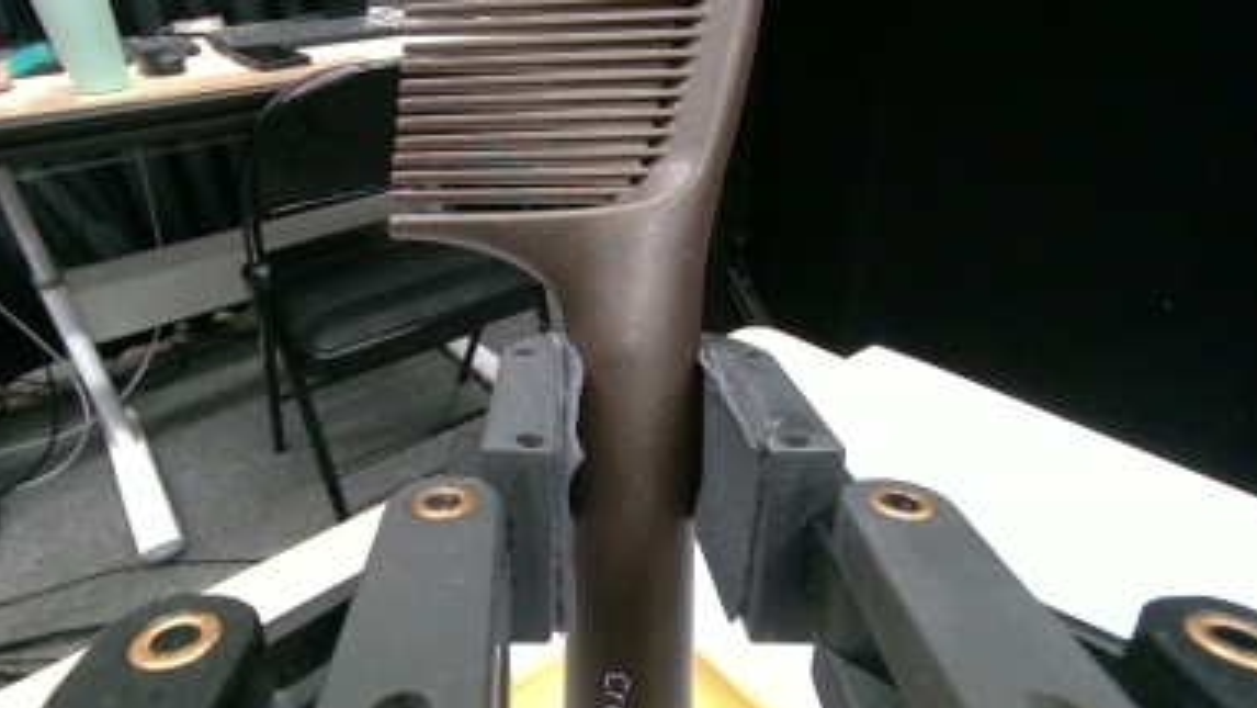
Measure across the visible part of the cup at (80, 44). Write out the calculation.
True size: about 7.0 cm
Edge pixels: (56, 53), (115, 33)
Size in pixels = sqrt((115 - 56)^2 + (53 - 33)^2) = 62 px
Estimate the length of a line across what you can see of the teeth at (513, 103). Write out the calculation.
True size: about 4.0 cm
Edge pixels: (399, 103), (679, 103)
Size in pixels = 679 - 399 = 280 px
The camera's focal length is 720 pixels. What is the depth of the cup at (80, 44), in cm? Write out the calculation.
Depth = focal length * true size / size in pixels = 720 * 7.0 / 62 = 81.3 cm
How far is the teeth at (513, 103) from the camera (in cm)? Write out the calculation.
Depth = focal length * true size / size in pixels = 720 * 4.0 / 280 = 10.3 cm
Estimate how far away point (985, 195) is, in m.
1.03
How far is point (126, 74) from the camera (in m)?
0.90
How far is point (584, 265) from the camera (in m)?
0.10
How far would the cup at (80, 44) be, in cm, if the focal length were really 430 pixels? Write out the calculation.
Depth = focal length * true size / size in pixels = 430 * 7.0 / 62 = 48.5 cm
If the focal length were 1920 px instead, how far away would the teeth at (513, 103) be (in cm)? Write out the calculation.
Depth = focal length * true size / size in pixels = 1920 * 4.0 / 280 = 27.4 cm
